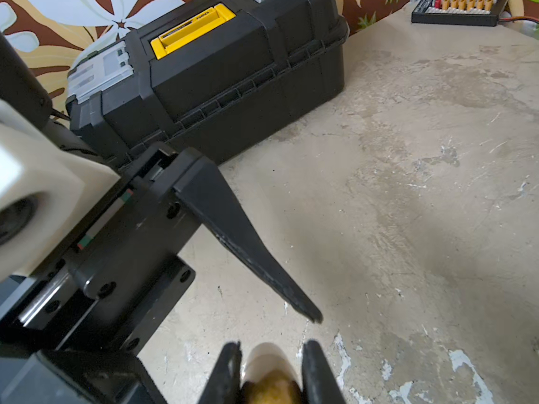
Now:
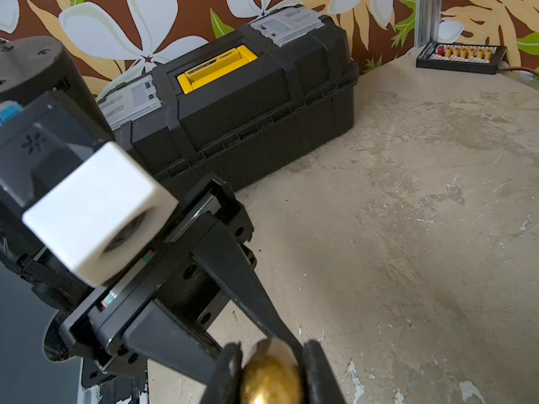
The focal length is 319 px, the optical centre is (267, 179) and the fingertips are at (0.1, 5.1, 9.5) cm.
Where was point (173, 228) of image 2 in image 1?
[110, 207]
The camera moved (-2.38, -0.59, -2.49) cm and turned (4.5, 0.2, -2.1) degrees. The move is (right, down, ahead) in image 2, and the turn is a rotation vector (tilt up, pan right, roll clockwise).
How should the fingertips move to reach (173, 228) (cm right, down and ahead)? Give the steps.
Match in image 1: (110, 207)
Lens distortion: small
With the camera's turn undone = (110, 207) rotated by (-4.5, -0.2, 2.1) degrees = (106, 227)
Parallax in x = 106 − 173 = -67 px
Pixels from centre = 106 − 267 = -161 px
Depth = (focal length × move right − pixels from centre × move ahead) ÷ parallax = (319 × (-2.38) − (-161) × (-2.49)) ÷ (-67) = (-759.22 − 400.89) ÷ (-67) = -1160.11 ÷ (-67) = 17.3 cm
Right of the camera ≈ -5.1 cm
Down from the camera ≈ 2.5 cm
Offset = (right, down, depth) − fingertips = (-5.1, 2.5, 17.3) − (0.1, 5.1, 9.5) = (-5.2, -2.6, 7.8) cm
Between the fingers? no
